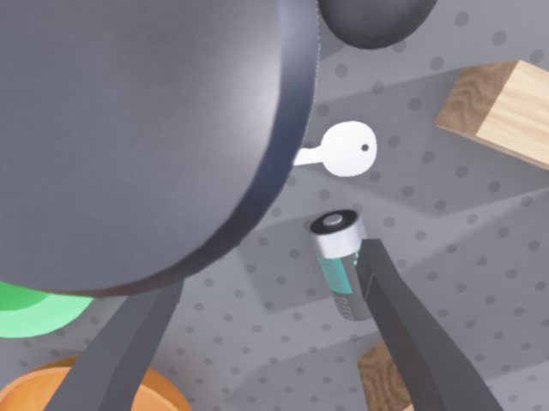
Input: depth from camera for the key at pixel <343, 149>
(A) 15.3 cm (B) 27.6 cm (C) 8.5 cm
Output: A
Input: Could you estimate how far the can at pixel <144, 134> is from the camera?
(A) 0.7 cm (B) 3.6 cm (C) 2.0 cm (D) 1.2 cm
Output: B
Input: The battery at pixel <340, 259> and the spot at pixel <376, 395>: how much farther off is the second one, in cm?
Output: 2.3 cm
Input: I'd like the distance from the camera to the spot at pixel <352, 265>.
(A) 26.0 cm (B) 14.8 cm
Output: B
Input: Relative to the spot at pixel <524, 132>, how far back does the spot at pixel <373, 331> sit?
(A) 15.5 cm (B) 7.7 cm (C) 31.3 cm
Output: B
